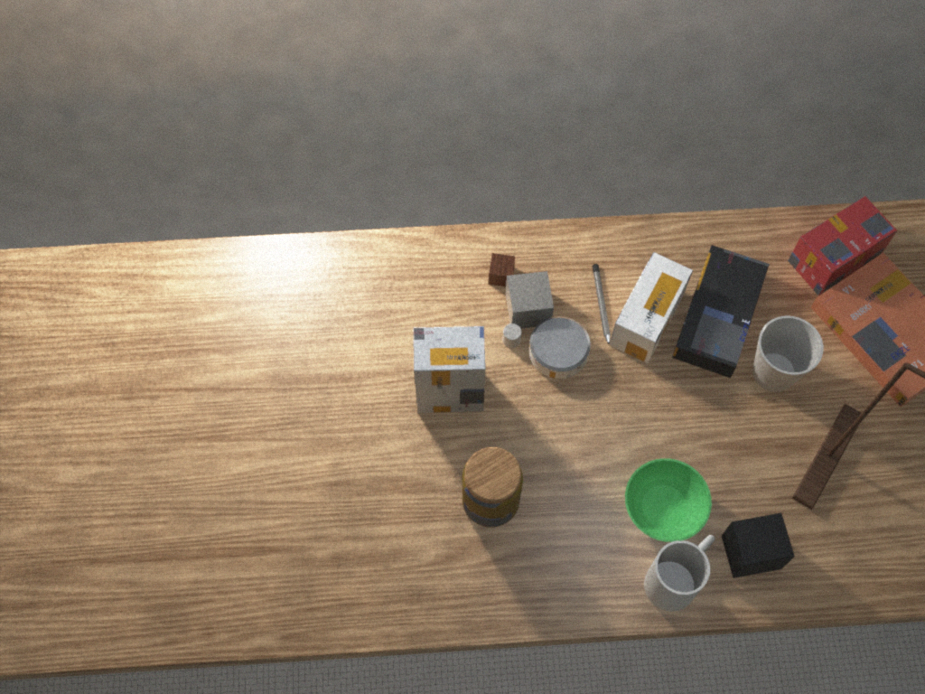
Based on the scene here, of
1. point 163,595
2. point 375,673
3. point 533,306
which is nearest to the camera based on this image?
point 163,595

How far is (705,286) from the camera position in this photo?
5.645 feet

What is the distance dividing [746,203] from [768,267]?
1.982 feet

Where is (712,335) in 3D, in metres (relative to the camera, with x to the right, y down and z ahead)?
(0.350, -0.016, 1.689)

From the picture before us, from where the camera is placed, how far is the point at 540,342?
1689mm

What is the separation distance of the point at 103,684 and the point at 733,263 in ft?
4.476

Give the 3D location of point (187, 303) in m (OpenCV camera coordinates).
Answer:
(-0.400, -0.064, 1.752)

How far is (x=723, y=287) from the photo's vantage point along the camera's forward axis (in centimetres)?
172.0

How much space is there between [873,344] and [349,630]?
82.3cm

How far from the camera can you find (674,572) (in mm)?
1588

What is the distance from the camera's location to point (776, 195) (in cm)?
228.7

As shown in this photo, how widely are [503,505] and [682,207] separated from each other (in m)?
0.979

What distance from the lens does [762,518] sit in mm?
1550

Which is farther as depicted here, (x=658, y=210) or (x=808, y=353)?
(x=658, y=210)

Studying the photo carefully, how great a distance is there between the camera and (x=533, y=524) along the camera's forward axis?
161.8 centimetres

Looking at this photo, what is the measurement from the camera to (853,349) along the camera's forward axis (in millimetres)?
1712

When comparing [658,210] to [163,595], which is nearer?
[163,595]
